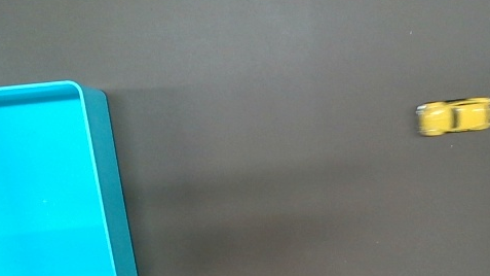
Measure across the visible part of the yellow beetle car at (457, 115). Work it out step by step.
True span ~ 4.4 cm
Edges: (456, 100), (459, 131)
Apparent span = sqrt((459 - 456)**2 + (131 - 100)**2) = 31 px
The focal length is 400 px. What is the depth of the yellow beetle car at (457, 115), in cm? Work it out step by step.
Distance from the camera = focal length * true span / apparent span = 400 * 4.4 / 31 = 56.8 cm
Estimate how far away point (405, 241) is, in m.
0.616
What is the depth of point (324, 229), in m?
0.604
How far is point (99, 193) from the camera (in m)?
0.473
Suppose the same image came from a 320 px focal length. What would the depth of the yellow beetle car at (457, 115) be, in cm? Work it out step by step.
Distance from the camera = focal length * true span / apparent span = 320 * 4.4 / 31 = 45.4 cm
